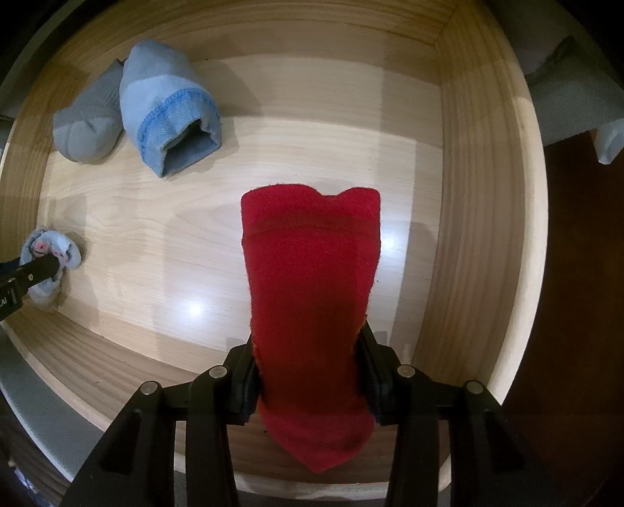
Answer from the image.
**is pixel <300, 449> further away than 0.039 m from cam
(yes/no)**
Yes.

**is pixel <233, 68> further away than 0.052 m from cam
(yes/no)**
Yes.

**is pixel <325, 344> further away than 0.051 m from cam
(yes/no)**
Yes.

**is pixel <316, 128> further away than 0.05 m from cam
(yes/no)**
Yes.

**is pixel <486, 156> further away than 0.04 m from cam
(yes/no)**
Yes.

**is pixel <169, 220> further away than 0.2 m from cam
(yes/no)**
No.

